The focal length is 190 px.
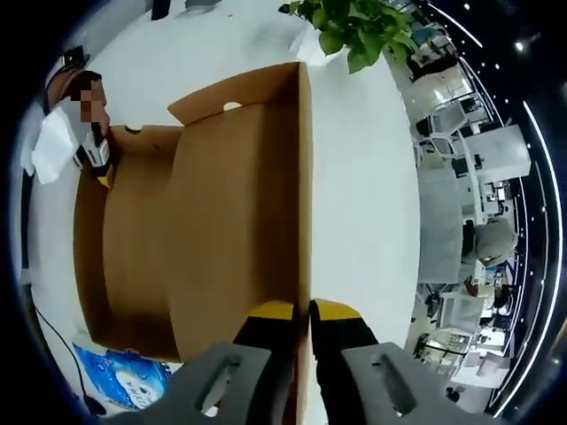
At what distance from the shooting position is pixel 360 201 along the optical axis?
42.6 centimetres

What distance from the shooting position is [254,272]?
144 mm

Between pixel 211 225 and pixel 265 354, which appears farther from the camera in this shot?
pixel 211 225

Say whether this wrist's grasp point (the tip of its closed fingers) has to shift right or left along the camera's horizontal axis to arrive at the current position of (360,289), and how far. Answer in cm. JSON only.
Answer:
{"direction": "right", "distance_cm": 14.4}

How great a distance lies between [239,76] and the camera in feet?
0.429

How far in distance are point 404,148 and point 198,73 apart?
0.693 metres

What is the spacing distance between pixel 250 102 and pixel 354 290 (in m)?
0.414

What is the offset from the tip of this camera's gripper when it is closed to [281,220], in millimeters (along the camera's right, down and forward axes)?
(-21, -53, 18)

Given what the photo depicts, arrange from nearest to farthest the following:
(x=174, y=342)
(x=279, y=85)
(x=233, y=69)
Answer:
1. (x=279, y=85)
2. (x=174, y=342)
3. (x=233, y=69)

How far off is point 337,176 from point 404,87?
3.711m

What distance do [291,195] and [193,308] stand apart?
0.480 ft

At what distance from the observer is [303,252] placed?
0.356ft

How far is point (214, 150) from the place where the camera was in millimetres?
164

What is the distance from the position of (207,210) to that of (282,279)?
90 mm

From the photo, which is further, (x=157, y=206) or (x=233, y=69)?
(x=233, y=69)

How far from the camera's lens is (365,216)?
431 mm

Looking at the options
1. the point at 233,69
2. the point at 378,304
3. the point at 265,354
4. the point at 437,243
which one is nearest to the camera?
the point at 265,354

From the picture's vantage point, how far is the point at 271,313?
90mm

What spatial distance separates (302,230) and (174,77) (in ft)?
1.373

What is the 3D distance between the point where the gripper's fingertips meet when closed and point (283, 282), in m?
0.024

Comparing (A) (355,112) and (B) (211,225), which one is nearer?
(B) (211,225)

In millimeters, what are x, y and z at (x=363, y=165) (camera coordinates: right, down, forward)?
(179, -135, 449)

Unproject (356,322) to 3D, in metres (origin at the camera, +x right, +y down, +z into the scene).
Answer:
(0.031, 0.053, 0.080)

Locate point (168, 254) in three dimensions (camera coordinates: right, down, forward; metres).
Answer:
(-0.131, 0.039, 0.162)

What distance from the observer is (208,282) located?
0.151m

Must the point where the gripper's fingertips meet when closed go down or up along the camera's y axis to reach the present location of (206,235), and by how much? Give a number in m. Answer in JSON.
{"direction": "up", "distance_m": 0.039}

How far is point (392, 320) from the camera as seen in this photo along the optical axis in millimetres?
463
